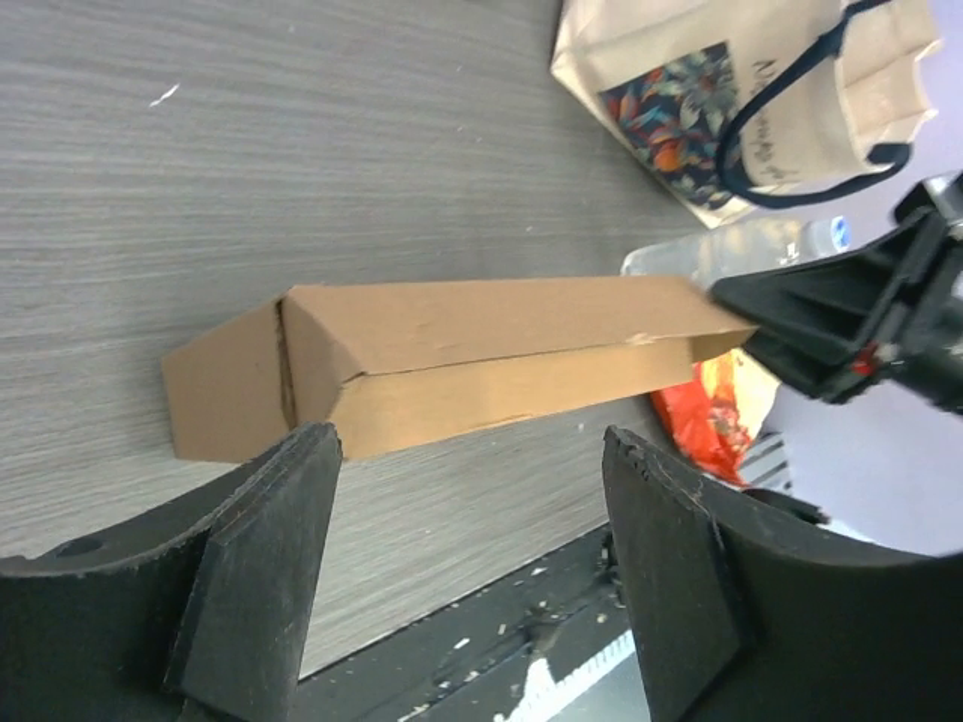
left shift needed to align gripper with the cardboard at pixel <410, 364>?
yes
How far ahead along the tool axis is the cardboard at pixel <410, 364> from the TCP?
about 3.5cm
